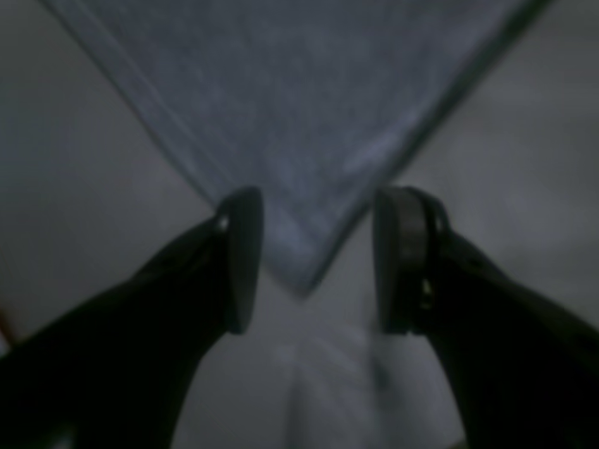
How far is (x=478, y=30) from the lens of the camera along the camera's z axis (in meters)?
0.121

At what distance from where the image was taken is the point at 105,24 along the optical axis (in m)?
0.250

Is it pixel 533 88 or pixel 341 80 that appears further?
pixel 341 80

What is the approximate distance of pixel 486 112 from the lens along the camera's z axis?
0.123m

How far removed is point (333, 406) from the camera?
0.190 metres

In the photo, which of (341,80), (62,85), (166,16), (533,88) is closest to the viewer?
(533,88)

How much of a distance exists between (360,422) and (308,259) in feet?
0.300

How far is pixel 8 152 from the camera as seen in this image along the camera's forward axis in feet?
1.240

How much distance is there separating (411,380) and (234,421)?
0.480ft

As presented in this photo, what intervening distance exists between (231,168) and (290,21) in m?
0.082

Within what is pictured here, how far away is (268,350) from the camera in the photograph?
21.1 cm

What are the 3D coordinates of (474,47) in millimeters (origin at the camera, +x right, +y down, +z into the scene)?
(65, -65, 122)

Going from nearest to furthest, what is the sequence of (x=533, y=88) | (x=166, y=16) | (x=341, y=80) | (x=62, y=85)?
(x=533, y=88), (x=341, y=80), (x=166, y=16), (x=62, y=85)

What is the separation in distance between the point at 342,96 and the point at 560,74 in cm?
8.3

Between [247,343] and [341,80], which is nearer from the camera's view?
[341,80]

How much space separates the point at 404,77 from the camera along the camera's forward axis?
13.8cm

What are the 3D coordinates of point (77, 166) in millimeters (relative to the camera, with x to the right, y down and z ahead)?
(-184, -49, 302)

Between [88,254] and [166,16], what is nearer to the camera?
[166,16]

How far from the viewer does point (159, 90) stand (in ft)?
0.745

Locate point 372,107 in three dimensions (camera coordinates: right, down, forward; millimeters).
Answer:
(32, -51, 148)

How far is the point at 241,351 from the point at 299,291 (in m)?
0.069

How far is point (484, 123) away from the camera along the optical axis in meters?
0.124

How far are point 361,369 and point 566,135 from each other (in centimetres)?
13.7
